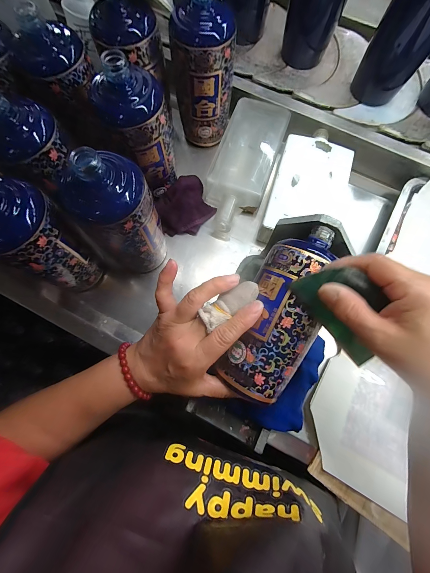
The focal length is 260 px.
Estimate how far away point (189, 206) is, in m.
0.377
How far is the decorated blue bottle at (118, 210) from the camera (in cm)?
30.2
